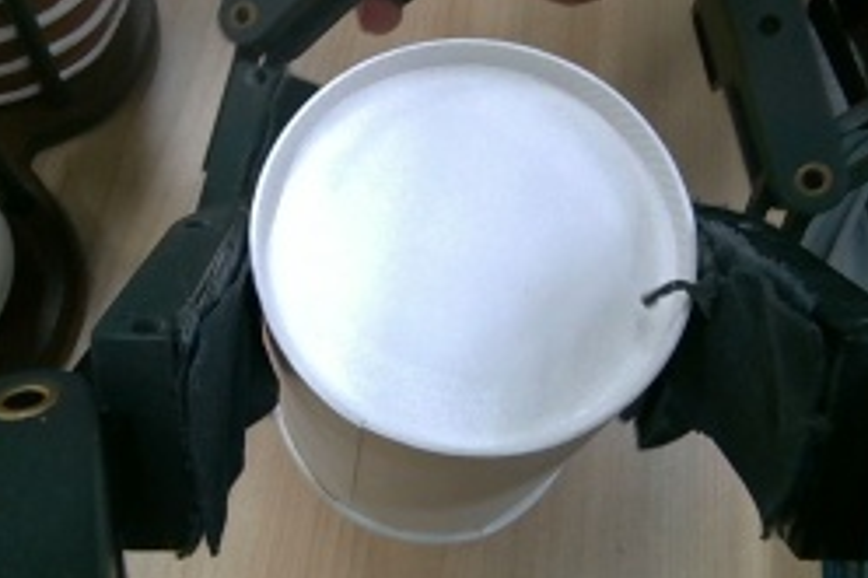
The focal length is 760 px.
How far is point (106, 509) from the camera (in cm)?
5.8
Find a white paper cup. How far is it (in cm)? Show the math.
Pixel: (474, 222)
Opposite edges: (295, 123), (604, 422)
Size in the image = sqrt((604 - 295)^2 + (422 - 123)^2) = 430 px
True size ≈ 4.8 cm
Distance = focal length * true size / size in the image = 760 * 4.8 / 430 = 8.5 cm
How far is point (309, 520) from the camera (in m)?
0.21
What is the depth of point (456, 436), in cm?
7.7
